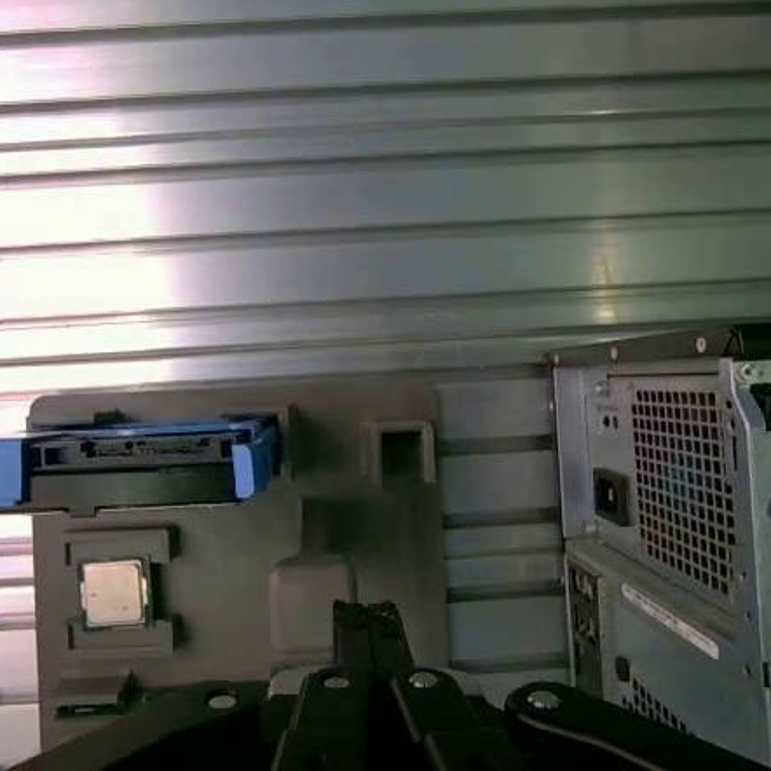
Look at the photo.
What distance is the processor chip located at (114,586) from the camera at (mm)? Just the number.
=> 349
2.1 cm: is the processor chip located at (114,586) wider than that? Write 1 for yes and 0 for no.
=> 1
